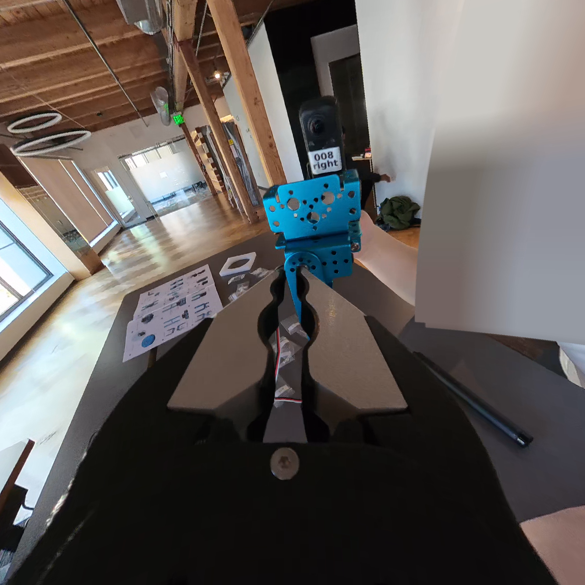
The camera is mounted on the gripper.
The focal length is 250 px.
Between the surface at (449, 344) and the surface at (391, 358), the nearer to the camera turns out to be the surface at (391, 358).
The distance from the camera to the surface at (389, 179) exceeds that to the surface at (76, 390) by 0.7 m.
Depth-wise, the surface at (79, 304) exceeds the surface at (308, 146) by 4.0 m.
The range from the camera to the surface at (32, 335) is 3.8 m.
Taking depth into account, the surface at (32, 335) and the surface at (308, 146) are 5.4 m apart.
